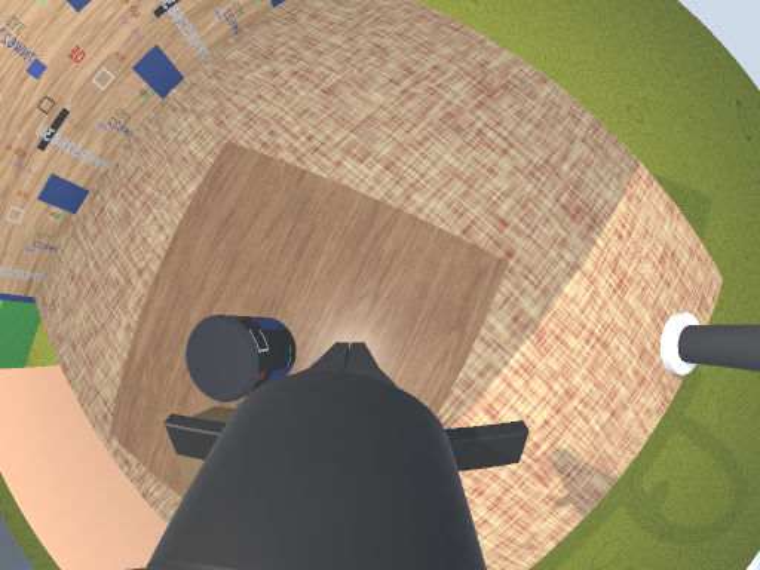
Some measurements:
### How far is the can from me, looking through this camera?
Roughly 231 mm.

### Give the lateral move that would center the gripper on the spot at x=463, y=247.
Looks like 110 mm to the right.

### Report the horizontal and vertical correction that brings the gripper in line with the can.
Shift it 98 mm to the left and 48 mm down.

